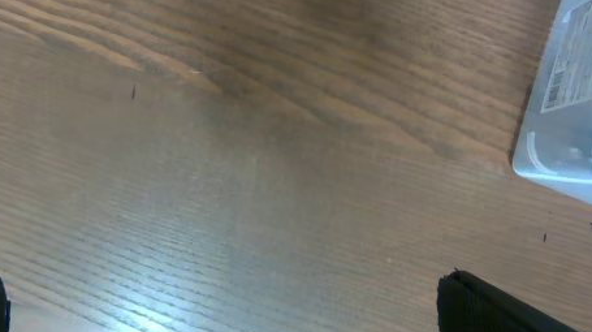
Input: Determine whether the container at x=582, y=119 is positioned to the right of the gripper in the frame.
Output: Yes.
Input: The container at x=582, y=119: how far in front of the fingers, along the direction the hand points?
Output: About 155 millimeters along the axis.
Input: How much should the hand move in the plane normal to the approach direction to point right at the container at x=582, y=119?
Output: The gripper should go 201 millimeters to the right and 21 millimeters down.
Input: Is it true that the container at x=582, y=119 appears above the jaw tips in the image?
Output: Yes.
